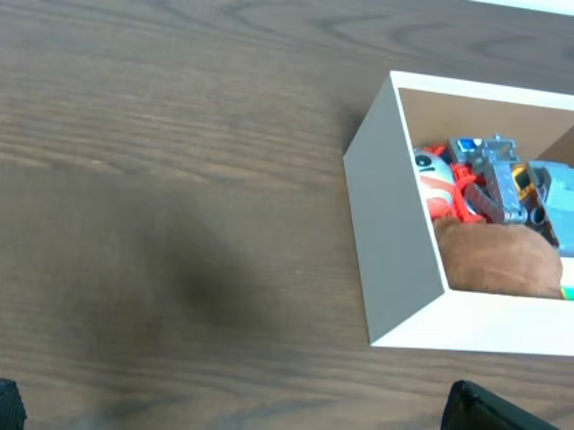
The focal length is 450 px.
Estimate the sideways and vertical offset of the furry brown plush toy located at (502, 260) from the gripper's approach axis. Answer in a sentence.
Go 17.6 cm right and 6.0 cm down.

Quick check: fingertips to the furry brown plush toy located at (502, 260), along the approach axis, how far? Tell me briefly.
Approx. 17.9 cm.

